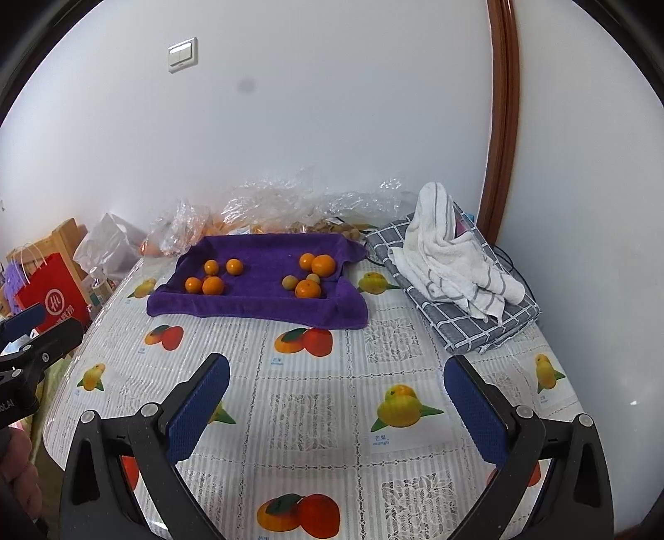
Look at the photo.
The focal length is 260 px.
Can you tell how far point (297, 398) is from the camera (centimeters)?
It's about 28.7 cm away.
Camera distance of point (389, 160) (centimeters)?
The depth is 55.9 cm.
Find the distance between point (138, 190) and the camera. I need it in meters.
I'd say 0.573 m.
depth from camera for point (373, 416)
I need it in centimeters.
Roughly 26.4 cm.
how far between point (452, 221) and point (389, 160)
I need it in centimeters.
The distance is about 25.8 cm.
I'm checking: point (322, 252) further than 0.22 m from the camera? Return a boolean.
true
